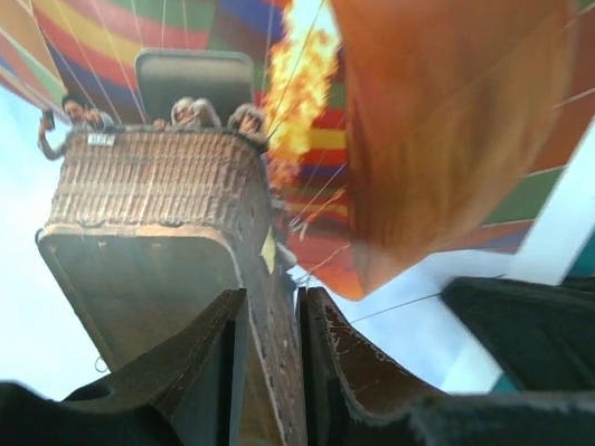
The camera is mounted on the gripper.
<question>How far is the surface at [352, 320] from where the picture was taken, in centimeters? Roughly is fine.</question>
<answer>about 22 centimeters</answer>
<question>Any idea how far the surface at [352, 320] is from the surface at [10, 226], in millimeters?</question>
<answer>about 147 millimeters</answer>
